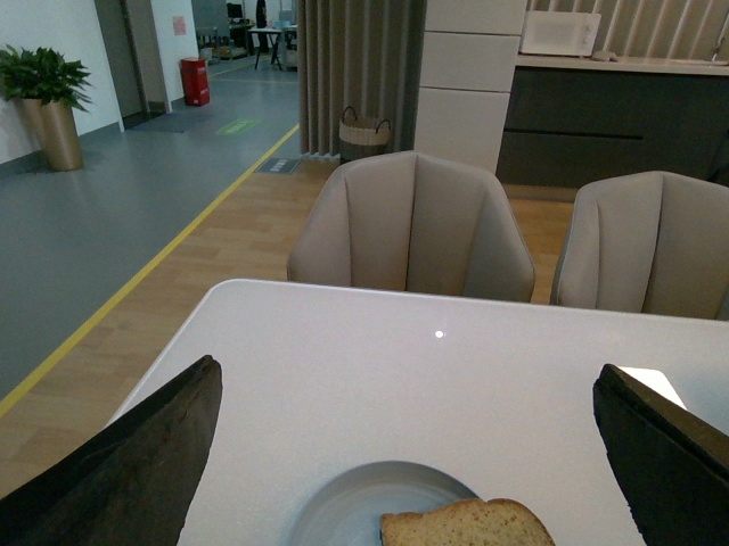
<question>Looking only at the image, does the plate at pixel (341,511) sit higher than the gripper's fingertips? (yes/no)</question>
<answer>No.</answer>
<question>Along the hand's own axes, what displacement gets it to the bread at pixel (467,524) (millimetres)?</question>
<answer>83mm right, then 317mm down, then 158mm forward.</answer>
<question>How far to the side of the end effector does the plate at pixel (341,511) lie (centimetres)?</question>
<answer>3.1cm left.</answer>
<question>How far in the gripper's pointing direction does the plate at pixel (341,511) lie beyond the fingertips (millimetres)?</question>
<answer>191mm.</answer>
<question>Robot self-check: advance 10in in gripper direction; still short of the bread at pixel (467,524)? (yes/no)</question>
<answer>No.</answer>
